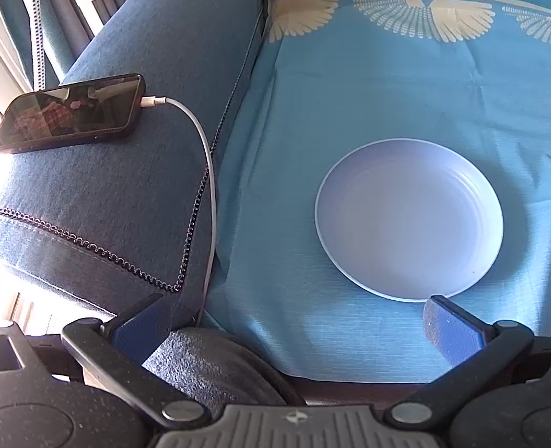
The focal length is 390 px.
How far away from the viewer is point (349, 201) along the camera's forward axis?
0.41m

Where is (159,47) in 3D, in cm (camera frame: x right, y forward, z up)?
(-13.2, 38.5, 19.3)

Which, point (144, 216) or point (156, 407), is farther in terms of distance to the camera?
point (144, 216)

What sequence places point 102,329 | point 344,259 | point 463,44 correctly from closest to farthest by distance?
point 102,329 → point 344,259 → point 463,44

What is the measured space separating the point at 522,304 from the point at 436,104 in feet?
0.96

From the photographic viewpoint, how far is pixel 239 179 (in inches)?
17.20

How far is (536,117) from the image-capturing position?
439 mm

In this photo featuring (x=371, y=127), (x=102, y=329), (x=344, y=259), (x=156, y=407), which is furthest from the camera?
(x=371, y=127)

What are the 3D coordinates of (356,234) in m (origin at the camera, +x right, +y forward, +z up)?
(0.082, 0.388, -0.011)

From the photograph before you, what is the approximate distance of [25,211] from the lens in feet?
0.89

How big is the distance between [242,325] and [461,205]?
0.26m

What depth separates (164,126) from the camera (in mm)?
342

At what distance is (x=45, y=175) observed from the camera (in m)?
0.29

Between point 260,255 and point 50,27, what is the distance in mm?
721

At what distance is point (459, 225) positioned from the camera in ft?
1.23

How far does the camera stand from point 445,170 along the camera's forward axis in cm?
40.7

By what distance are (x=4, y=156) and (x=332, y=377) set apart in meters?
0.38

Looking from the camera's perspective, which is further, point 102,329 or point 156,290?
point 156,290

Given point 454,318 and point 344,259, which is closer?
point 454,318

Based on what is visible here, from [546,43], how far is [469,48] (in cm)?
17.0

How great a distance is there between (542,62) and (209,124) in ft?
1.77

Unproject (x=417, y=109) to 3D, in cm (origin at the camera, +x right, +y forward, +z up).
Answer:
(18.9, 48.1, 15.3)

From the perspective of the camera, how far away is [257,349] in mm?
349
